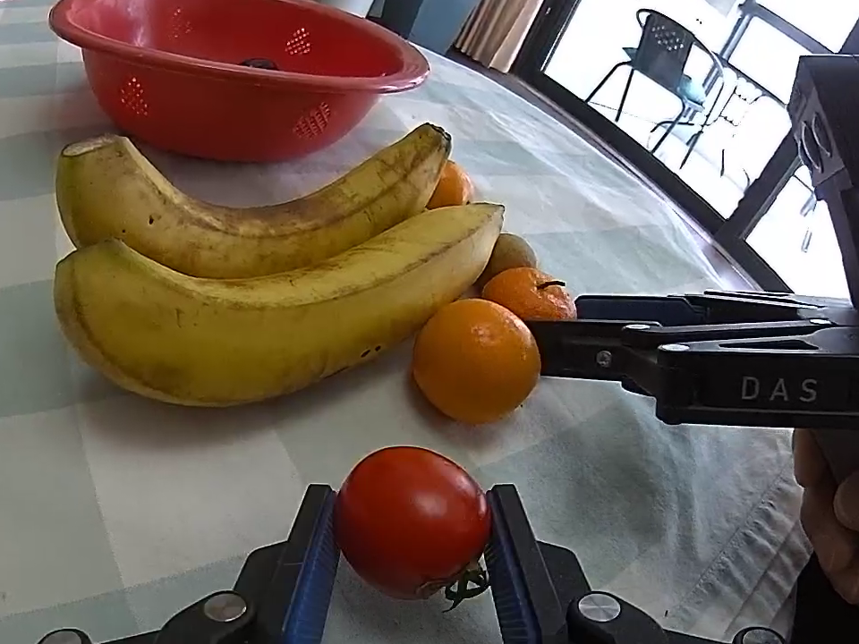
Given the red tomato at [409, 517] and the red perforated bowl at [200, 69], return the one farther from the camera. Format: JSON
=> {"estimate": "red perforated bowl"}
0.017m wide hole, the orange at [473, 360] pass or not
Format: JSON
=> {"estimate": false}
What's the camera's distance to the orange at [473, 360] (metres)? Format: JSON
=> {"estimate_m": 0.163}
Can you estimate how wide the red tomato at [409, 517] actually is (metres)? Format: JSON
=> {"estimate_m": 0.030}
